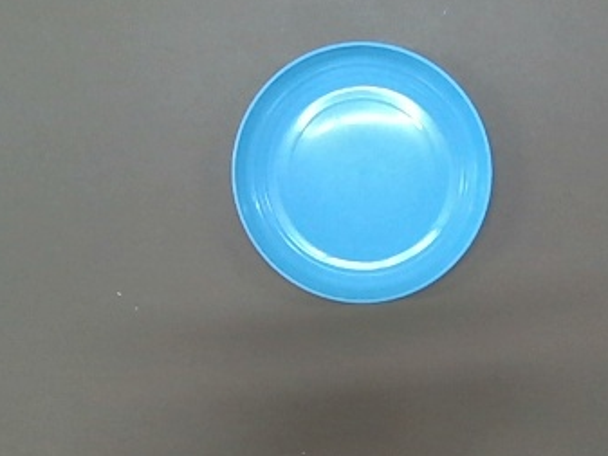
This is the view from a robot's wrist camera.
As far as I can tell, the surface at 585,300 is fifty-four centimetres from the camera.
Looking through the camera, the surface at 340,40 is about fifty-five centimetres away.
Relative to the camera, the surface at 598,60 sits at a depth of fifty-three centimetres.
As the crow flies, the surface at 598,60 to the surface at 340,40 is twenty centimetres.
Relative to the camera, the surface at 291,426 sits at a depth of fifty-eight centimetres.
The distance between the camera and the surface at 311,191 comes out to fifty-five centimetres.
